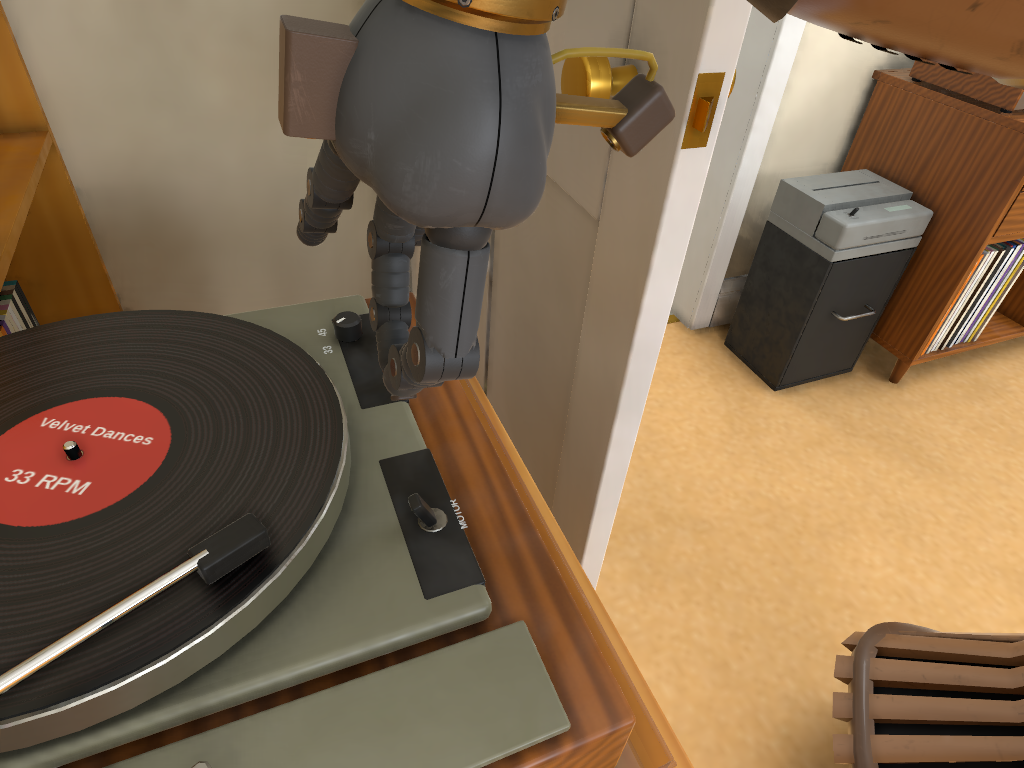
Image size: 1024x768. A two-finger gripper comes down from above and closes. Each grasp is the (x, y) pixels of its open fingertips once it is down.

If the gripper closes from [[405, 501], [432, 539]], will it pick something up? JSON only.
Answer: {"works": true}

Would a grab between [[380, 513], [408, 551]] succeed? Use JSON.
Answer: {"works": false, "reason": "slips"}

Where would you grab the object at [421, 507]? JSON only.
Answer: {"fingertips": [[420, 543], [427, 499]]}

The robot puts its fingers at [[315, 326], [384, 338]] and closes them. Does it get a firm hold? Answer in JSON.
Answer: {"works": true}

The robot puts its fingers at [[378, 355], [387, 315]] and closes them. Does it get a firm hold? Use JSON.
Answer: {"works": false, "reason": "misses"}

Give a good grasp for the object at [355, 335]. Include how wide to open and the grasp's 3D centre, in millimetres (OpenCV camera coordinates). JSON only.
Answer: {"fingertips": [[320, 336], [376, 330]], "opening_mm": 44, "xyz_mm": [-132, -41, 512]}

